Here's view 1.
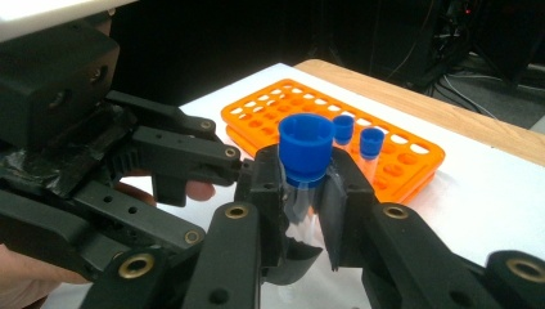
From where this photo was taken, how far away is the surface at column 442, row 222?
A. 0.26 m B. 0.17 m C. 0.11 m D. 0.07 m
A
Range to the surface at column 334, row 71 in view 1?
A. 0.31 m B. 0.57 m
B
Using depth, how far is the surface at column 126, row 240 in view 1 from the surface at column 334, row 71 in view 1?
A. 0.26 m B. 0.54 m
B
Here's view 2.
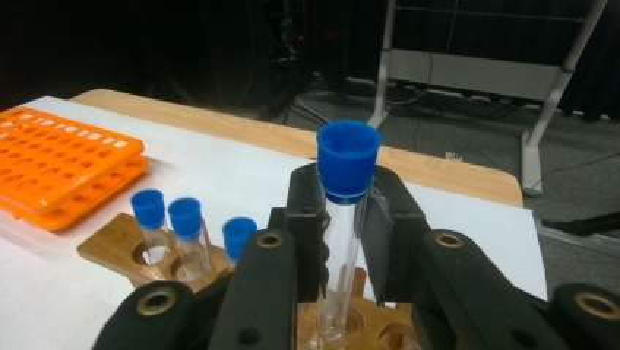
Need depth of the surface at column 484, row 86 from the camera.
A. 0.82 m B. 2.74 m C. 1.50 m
C
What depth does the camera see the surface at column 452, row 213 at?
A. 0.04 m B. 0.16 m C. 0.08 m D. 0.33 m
D
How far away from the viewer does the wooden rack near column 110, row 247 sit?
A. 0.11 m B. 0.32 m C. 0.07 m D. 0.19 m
D
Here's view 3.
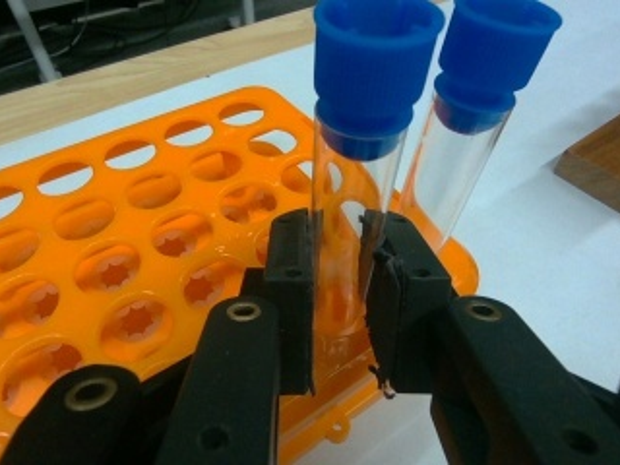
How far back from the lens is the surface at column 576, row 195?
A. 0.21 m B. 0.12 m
A
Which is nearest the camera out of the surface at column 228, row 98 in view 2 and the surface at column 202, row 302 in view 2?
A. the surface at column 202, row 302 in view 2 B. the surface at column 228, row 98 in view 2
A
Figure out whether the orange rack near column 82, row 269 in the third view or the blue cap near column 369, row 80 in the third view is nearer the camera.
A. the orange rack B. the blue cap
B
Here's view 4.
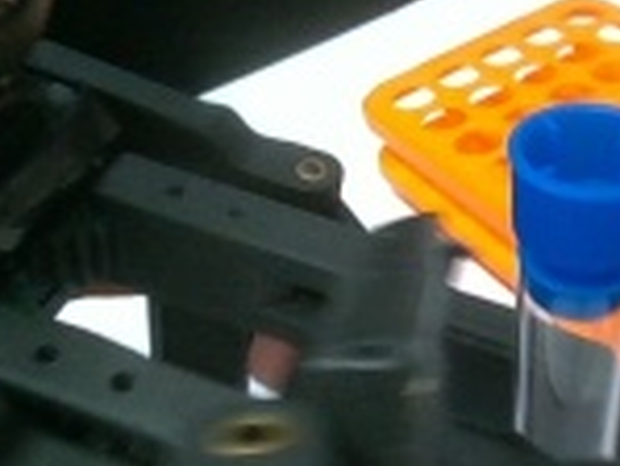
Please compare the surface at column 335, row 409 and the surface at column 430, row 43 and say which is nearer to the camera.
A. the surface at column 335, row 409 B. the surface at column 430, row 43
A
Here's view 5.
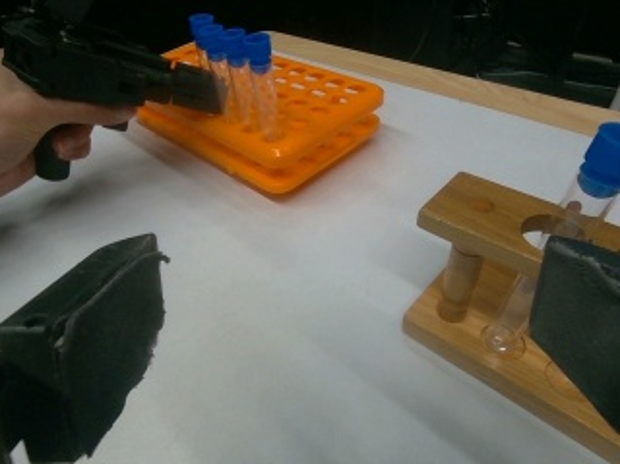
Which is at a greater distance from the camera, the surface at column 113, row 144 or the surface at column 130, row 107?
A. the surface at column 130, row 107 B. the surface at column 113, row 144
B
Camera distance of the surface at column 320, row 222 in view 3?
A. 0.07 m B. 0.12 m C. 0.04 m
A
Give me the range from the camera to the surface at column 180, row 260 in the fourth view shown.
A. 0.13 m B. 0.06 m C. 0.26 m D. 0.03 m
A
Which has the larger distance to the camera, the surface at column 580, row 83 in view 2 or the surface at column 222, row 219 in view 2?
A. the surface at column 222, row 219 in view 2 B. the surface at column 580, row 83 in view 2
B
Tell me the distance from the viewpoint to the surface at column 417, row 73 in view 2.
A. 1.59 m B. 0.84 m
A
